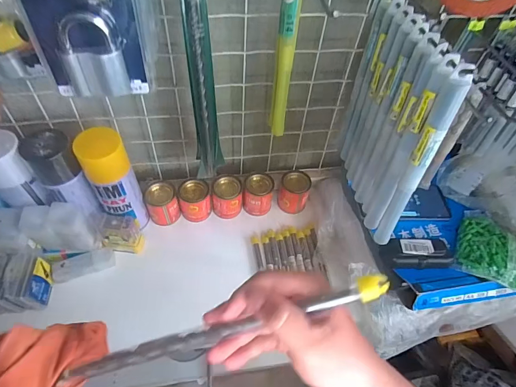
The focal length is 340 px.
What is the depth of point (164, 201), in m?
0.584
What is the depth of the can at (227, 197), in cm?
62.8
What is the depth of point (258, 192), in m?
0.612
